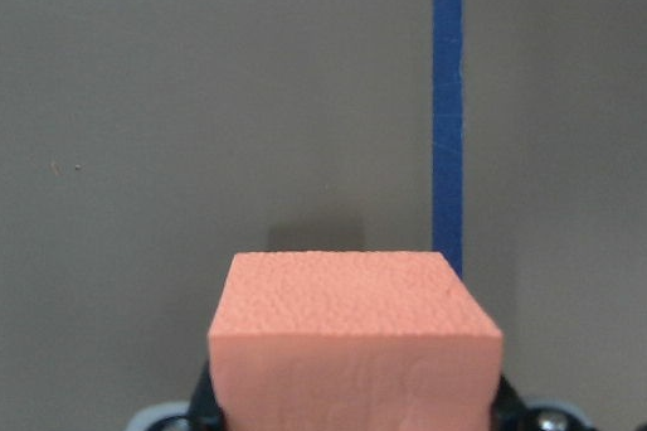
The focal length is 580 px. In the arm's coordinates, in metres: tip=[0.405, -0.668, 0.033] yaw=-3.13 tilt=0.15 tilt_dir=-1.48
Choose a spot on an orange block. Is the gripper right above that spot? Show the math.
Orange block: at (349, 354)
Where the gripper would land: (343, 366)
Offset right in the picture ≈ 0.000 m
Offset up in the picture ≈ 0.012 m
Picture right, in the arm's axes = (cos(yaw), sin(yaw)) = (cos(-3.13), sin(-3.13)) = (-1.000, -0.012)
Picture up, in the arm's axes = (-sin(yaw), cos(yaw)) = (0.012, -1.000)
Move = offset right × picture right + offset up × picture up = 0.000 × (-1.000, -0.012) + 0.012 × (0.012, -1.000) = (0.000, -0.012) m
New position = tip + move = (0.405, -0.668) + (0.000, -0.012) = (0.405, -0.680) m
Distance to move = √(0.000² + (-0.012)²) = 0.012 m
Lined up (within 0.02 m)? 0.012 < 0.02, so yes
